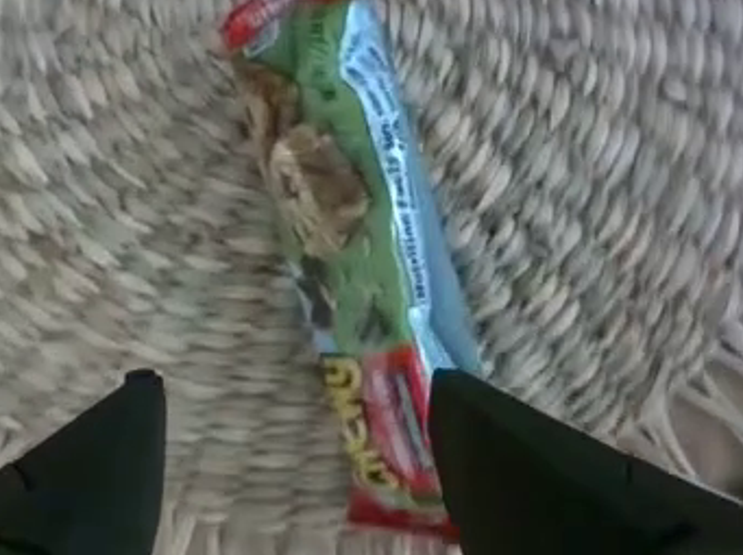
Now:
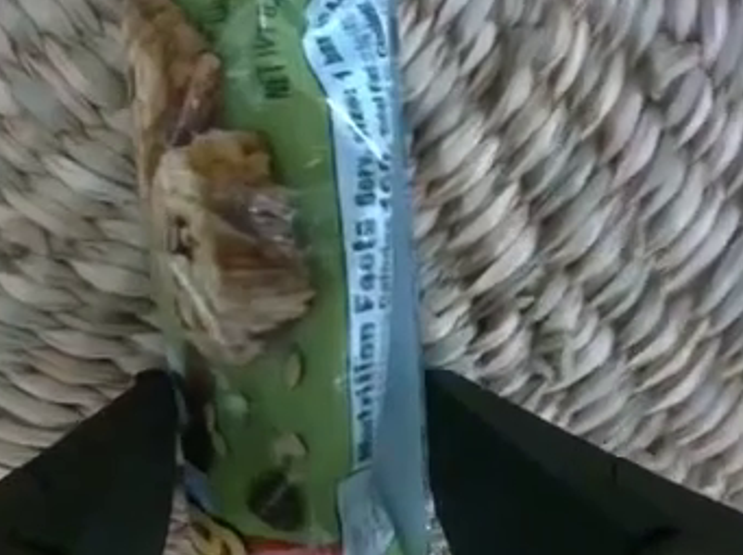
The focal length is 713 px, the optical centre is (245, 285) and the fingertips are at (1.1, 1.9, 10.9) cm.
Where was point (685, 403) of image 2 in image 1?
[644, 260]
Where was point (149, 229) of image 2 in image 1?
[271, 200]
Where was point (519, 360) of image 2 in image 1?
[521, 249]
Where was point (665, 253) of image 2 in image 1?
[598, 164]
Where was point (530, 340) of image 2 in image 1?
[526, 235]
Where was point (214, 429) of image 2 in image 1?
[329, 297]
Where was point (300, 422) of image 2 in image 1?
[377, 277]
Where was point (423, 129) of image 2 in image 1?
[423, 119]
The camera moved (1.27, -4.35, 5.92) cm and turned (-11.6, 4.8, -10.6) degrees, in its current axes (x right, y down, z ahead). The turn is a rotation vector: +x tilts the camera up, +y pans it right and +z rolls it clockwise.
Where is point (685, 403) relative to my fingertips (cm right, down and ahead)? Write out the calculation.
Same point in image 1: (644, 260)
Lens distortion: small
Without the rotation = (644, 260) rotated by (11.6, -4.8, 10.6) degrees = (586, 185)
Parallax in y = 185 - 403 = -218 px
Pixels from centre = 185 - 285 = -100 px
Depth = (focal length * move down - pixels from centre * move ahead) / parallax = (713 * (-4.35) - (-100) * 5.92) / (-218) = (-3101.55 - (-592)) / (-218) = -2509.55 / (-218) = 11.5 cm
Right of the camera = (x - centre x) * depth / focal length = (685 - 245) * 11.5 / 713 = 7.1 cm
Down from the camera = (y - centre y) * depth / focal length = (403 - 285) * 11.5 / 713 = 1.9 cm
From the fingertips = (right, down, depth) - fingertips = (7.1, 1.9, 11.5) - (1.1, 1.9, 10.9) = (6.0, 0.0, 0.6) cm
Between the fingers? no
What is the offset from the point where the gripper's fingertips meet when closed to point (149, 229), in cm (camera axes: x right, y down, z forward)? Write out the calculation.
Same point in image 1: (271, 200)
Lens distortion: small
Without the rotation = (271, 200) rotated by (11.6, -4.8, 10.6) degrees = (241, 50)
Parallax in y = 50 - 229 = -179 px
Pixels from centre = 50 - 285 = -235 px
Depth = (focal length * move down - pixels from centre * move ahead) / parallax = (713 * (-4.35) - (-235) * 5.92) / (-179) = (-3101.55 - (-1391.2)) / (-179) = -1710.35 / (-179) = 9.6 cm
Right of the camera = (x - centre x) * depth / focal length = (149 - 245) * 9.6 / 713 = -1.3 cm
Down from the camera = (y - centre y) * depth / focal length = (229 - 285) * 9.6 / 713 = -0.8 cm
From the fingertips = (right, down, depth) - fingertips = (-1.3, -0.8, 9.6) - (1.1, 1.9, 10.9) = (-2.4, -2.7, -1.3) cm
Between the fingers? no
